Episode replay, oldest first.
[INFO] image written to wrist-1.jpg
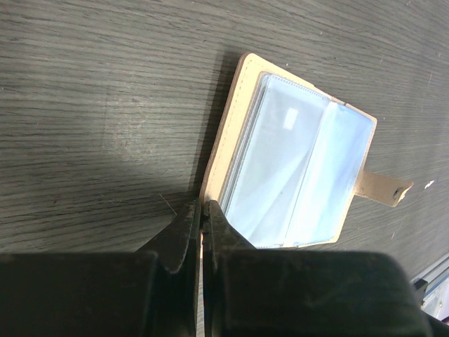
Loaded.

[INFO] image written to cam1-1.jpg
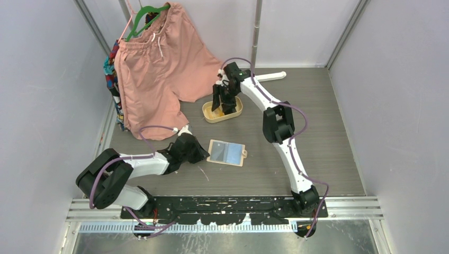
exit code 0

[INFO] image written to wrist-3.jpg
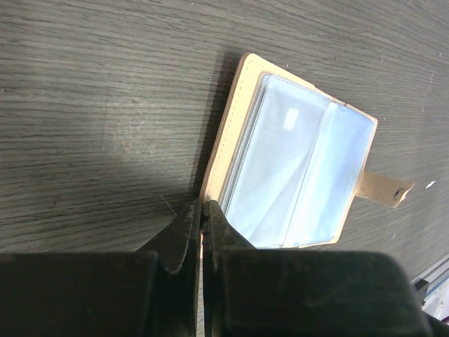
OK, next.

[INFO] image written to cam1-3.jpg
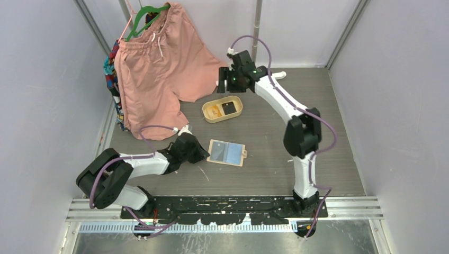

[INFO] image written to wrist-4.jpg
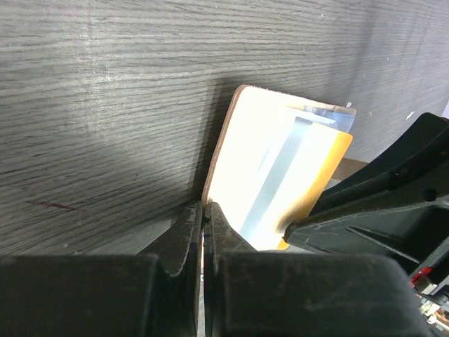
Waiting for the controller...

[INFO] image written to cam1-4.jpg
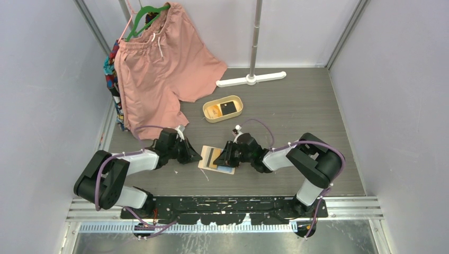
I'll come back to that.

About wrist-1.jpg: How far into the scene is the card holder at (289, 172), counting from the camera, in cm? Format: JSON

{"value_cm": 17.7}

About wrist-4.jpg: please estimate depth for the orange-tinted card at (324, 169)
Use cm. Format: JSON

{"value_cm": 18.3}

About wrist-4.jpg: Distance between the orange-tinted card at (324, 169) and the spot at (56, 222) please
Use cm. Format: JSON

{"value_cm": 14.4}

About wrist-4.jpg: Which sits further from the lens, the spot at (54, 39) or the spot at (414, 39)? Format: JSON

{"value": "spot at (414, 39)"}

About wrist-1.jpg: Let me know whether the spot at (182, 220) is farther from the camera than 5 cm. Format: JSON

{"value": true}

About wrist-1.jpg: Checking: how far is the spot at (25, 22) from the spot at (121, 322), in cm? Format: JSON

{"value_cm": 9.8}

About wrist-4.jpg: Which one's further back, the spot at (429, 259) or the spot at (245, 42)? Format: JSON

{"value": "spot at (429, 259)"}

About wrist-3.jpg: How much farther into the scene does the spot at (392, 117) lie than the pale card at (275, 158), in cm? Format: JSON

{"value_cm": 10.0}

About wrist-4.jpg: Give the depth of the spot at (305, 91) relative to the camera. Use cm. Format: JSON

{"value_cm": 18.6}

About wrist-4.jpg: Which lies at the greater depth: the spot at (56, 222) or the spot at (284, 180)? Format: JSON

{"value": "spot at (284, 180)"}

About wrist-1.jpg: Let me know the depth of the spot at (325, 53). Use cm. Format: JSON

{"value_cm": 18.7}

